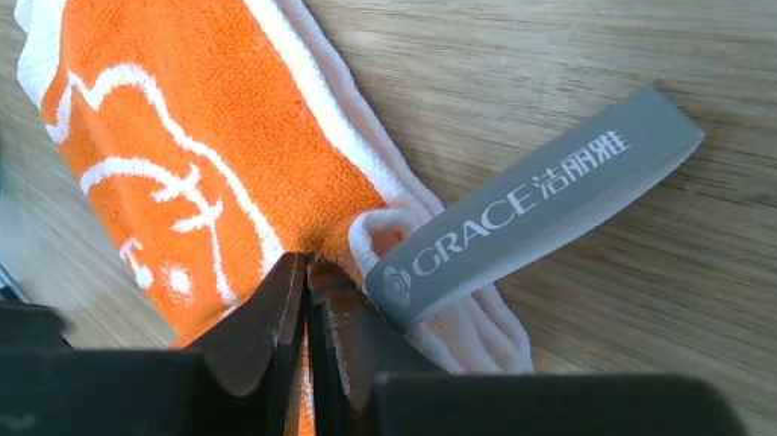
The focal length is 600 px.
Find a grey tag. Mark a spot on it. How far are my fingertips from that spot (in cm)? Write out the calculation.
Where the fingertips would meet: at (304, 272), depth ~ 14.9 cm
Grey tag: at (535, 206), depth ~ 9.7 cm
Ahead = object depth - fingertip depth = 9.7 - 14.9 = -5.2 cm
Right of the fingertips ~ 3.9 cm
Down from the fingertips ~ -1.7 cm
Distance = sqrt(ahead**2 + right**2 + down**2) = sqrt((-5.2)**2 + 3.9**2 + (-1.7)**2) = 6.7 cm
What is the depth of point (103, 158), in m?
0.21
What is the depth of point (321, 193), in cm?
13.7
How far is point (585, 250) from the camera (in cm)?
10.6
